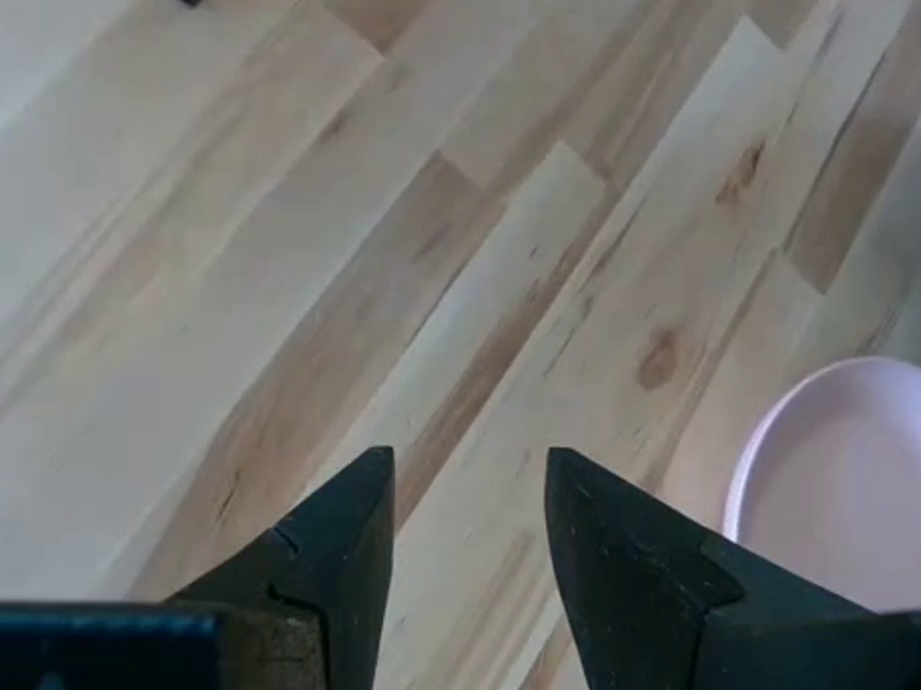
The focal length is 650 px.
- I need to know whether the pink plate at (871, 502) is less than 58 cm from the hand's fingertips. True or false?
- true
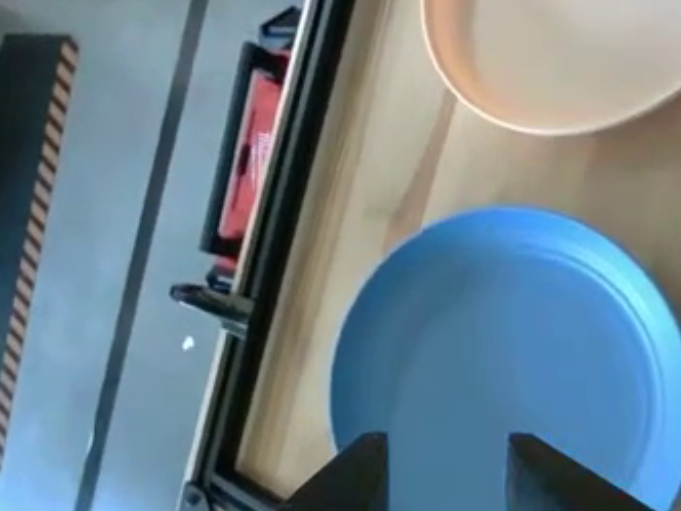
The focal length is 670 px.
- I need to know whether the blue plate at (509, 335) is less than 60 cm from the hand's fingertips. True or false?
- true
